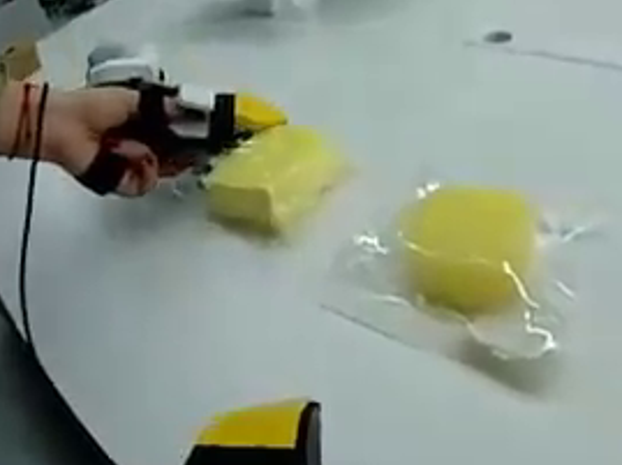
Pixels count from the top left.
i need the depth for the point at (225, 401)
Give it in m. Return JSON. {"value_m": 0.281}
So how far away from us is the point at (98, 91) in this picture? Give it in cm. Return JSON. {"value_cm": 37.8}
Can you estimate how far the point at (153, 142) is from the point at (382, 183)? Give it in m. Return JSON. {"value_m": 0.202}
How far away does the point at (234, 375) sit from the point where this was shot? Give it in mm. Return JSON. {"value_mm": 293}
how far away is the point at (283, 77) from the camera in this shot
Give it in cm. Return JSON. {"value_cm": 60.8}
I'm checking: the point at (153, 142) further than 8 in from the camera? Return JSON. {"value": true}
